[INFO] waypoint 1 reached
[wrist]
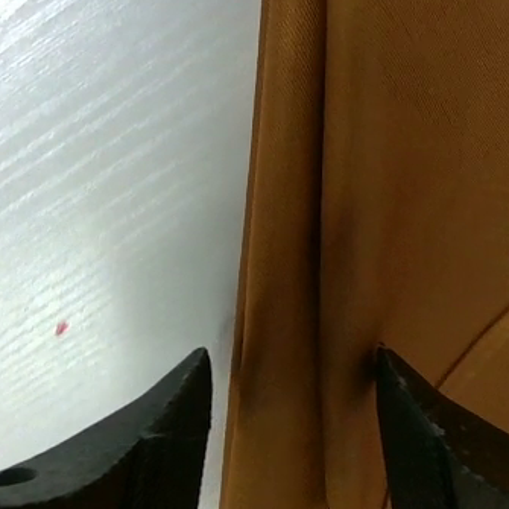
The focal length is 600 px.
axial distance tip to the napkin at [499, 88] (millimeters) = 44
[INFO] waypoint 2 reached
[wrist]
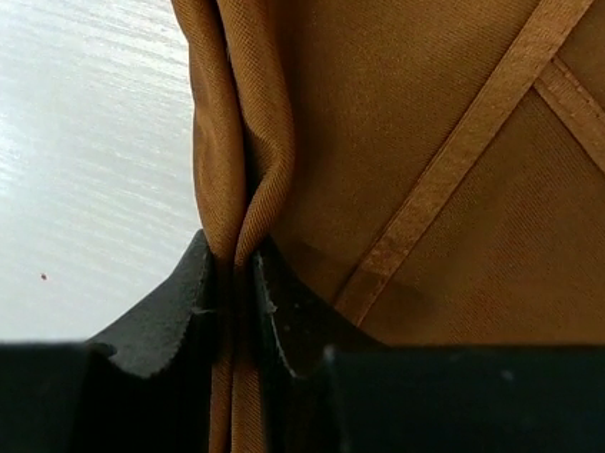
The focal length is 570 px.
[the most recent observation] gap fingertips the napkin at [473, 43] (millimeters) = 76
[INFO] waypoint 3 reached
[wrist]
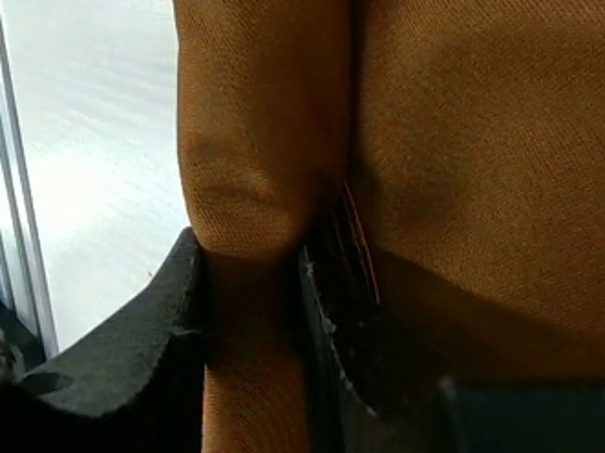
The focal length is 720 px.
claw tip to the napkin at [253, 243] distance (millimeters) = 21
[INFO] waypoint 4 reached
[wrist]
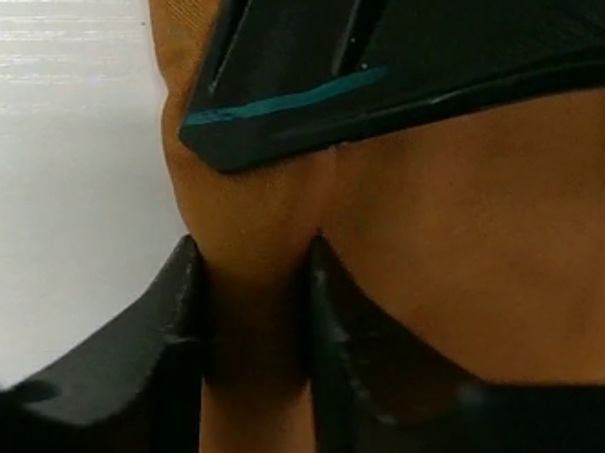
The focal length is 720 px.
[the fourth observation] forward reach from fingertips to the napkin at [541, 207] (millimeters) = 22
